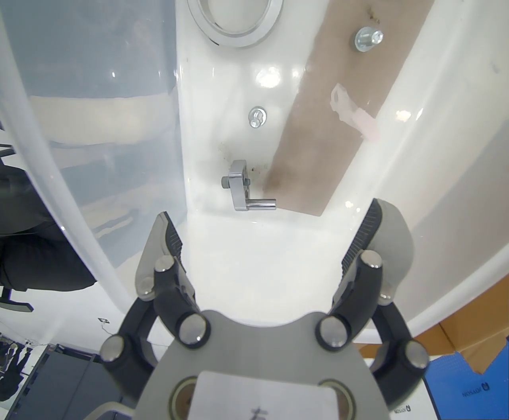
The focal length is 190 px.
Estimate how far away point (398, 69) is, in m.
0.12
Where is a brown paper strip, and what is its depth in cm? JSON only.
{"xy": [318, 143], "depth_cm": 14.7}
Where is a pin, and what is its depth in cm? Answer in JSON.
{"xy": [243, 192], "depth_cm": 14.9}
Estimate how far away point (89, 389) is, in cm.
231.5
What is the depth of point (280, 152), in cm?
15.2
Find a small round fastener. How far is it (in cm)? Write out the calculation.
Location: (258, 116)
Endpoints: (255, 107), (259, 127)
Size in pixels = √((259 − 255)² + (127 − 107)²) = 20 px
Real size ≈ 1.4 cm
Distance = focal length × real size / size in pixels = 190 × 1.4 / 20 = 13.3 cm
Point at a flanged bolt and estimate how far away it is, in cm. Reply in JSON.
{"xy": [368, 38], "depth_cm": 9.9}
